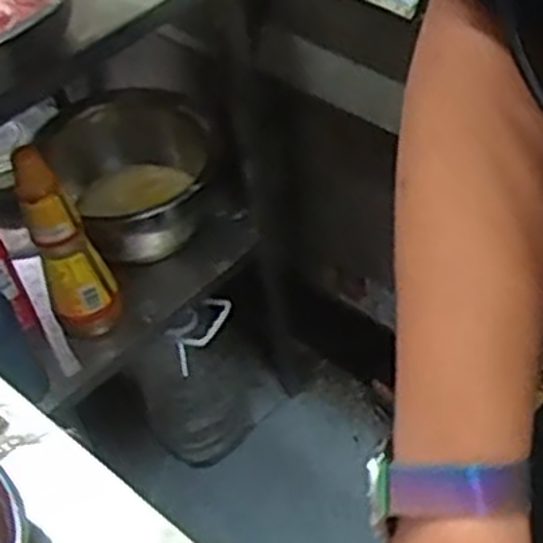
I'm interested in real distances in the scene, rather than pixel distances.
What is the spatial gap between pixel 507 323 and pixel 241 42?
0.823 meters

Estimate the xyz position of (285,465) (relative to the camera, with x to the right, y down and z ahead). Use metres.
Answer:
(0.024, 0.325, 1.504)

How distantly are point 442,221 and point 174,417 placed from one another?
3.745ft

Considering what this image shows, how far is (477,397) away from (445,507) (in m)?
0.046

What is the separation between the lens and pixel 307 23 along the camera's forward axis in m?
1.146

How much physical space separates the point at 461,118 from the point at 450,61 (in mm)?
28

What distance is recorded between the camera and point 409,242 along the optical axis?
1.276 feet

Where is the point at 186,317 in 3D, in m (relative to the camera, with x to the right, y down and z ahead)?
(-0.116, 0.066, 1.265)

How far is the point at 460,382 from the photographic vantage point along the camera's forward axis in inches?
14.30

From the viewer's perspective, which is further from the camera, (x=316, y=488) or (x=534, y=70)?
(x=316, y=488)

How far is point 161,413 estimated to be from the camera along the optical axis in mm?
1450

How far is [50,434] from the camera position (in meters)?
0.636

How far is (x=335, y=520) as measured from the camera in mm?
1428

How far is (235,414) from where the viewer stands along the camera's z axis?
1.519 m

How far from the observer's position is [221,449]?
58.76 inches

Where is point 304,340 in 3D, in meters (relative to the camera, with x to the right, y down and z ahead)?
(0.060, 0.125, 1.620)

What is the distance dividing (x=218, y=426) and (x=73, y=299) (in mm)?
451

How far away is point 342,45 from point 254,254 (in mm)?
298

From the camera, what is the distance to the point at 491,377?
1.187ft
